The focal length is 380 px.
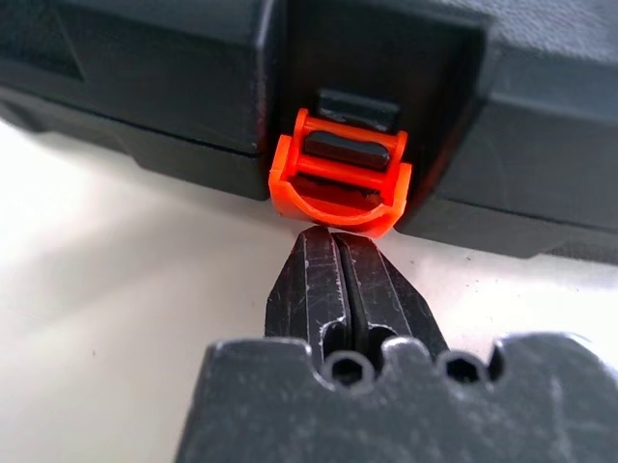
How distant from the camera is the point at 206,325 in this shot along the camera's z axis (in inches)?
3.92

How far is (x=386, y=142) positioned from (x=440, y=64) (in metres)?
0.016

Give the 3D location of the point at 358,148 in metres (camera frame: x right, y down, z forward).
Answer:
(0.010, -0.015, 0.072)

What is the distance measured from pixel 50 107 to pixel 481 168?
0.089 metres

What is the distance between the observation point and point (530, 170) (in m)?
0.066

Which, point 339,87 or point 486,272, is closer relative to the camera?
point 339,87

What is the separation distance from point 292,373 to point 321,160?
0.140 ft

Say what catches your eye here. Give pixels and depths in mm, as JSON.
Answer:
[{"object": "small orange latch", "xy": [338, 174], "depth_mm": 77}]

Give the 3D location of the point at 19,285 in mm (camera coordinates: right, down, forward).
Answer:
(-77, 15, 102)

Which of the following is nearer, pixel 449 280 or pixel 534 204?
pixel 534 204

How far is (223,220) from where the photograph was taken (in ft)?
0.366

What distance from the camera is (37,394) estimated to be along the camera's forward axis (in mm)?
91

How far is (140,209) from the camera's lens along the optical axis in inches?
4.45

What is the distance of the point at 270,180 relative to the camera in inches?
2.94

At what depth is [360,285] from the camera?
0.069 meters

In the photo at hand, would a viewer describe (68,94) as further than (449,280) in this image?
No

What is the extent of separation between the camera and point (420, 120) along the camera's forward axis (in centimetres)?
7.4

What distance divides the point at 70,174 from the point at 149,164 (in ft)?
0.103
